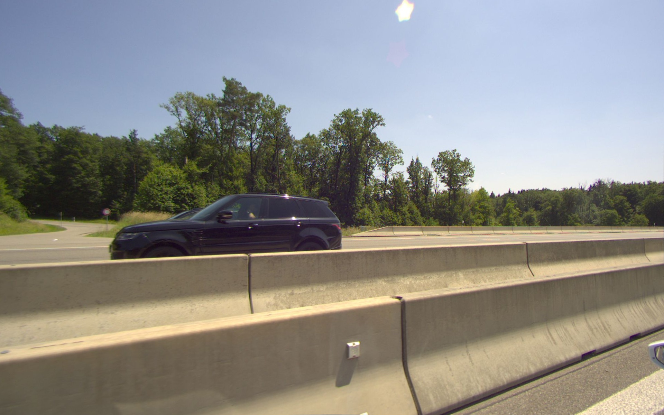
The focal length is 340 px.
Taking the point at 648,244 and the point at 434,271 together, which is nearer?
the point at 434,271

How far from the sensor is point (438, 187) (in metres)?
77.8

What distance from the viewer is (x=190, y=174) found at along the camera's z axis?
43.7 m

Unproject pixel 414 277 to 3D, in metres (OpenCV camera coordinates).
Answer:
(1.34, 1.08, 5.67)

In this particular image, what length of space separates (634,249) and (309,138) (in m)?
60.3

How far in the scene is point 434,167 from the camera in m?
76.5

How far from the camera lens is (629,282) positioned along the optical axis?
468 cm

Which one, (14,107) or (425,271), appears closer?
(425,271)

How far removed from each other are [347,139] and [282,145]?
1167 centimetres

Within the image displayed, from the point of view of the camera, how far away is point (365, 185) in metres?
61.4

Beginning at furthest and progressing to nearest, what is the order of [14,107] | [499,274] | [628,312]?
[14,107] > [499,274] > [628,312]

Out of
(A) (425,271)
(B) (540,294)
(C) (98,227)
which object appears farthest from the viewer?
(C) (98,227)

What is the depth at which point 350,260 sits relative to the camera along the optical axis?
507 cm

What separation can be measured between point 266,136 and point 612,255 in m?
52.1

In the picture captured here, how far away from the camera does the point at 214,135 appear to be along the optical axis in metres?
49.2

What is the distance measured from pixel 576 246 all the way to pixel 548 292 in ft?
20.1

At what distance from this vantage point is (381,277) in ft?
17.5

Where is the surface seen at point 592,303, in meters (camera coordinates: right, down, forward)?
(3.08, 1.07, 4.07)

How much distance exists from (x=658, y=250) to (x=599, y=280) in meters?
9.89

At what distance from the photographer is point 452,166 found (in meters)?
77.1

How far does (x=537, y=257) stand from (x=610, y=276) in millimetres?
3344

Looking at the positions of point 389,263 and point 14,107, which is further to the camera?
point 14,107

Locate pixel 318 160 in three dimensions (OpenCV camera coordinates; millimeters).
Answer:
(-3586, -10533, 76095)
